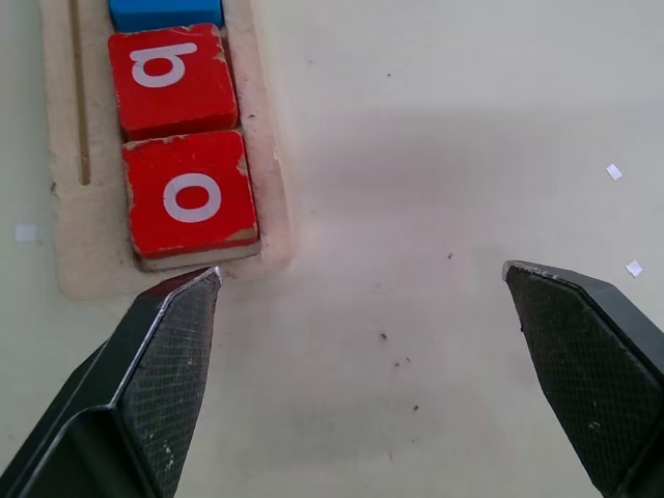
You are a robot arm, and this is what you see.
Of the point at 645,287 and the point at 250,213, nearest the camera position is the point at 250,213.
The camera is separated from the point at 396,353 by 0.113 m.
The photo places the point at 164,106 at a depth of 0.110 m.
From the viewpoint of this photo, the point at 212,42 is 0.116 m away.
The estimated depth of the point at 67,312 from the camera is 0.105 m.
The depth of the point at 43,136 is 0.115 m.
